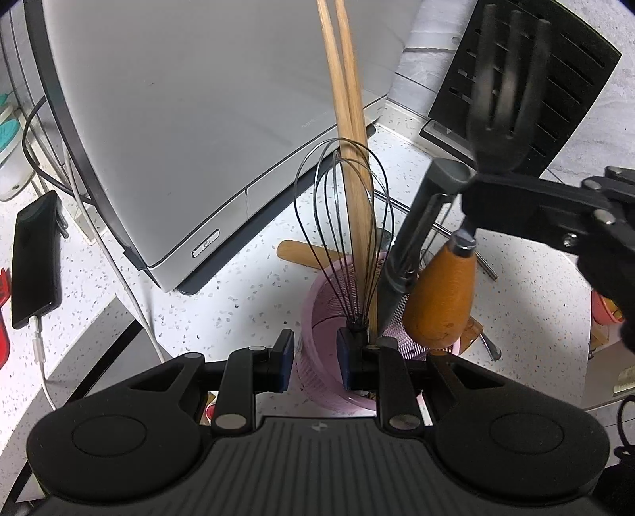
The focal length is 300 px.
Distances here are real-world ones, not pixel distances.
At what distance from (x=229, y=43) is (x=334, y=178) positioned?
225mm

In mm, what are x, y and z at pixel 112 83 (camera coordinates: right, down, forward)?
(-80, -71, 79)

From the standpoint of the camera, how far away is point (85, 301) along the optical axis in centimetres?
21.8

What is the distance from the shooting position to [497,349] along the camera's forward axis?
0.254 meters

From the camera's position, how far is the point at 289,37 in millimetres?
143

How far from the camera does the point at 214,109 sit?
0.141 metres

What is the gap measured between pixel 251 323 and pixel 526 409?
213 mm

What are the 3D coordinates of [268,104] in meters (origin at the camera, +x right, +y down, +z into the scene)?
(-0.033, -0.109, 0.178)

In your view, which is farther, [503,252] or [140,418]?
[503,252]

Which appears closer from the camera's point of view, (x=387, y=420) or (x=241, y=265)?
(x=387, y=420)

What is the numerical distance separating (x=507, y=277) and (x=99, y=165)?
389mm

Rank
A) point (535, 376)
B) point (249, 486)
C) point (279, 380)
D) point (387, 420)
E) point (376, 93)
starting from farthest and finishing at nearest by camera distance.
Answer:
1. point (376, 93)
2. point (535, 376)
3. point (279, 380)
4. point (387, 420)
5. point (249, 486)

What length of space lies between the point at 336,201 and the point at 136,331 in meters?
0.268

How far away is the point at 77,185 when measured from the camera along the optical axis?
0.200 m

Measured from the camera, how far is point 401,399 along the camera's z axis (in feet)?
0.231

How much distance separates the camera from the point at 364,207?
5.74 inches

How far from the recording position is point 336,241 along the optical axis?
0.948 feet

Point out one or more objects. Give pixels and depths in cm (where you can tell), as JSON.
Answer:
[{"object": "pink mesh utensil holder", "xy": [318, 302]}, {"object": "large white appliance", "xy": [179, 139], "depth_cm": 13.4}, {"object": "phone", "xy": [36, 258]}, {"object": "wire whisk", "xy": [345, 222]}, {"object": "dark grey utensil", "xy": [417, 234]}, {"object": "black slotted rack", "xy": [556, 79]}]
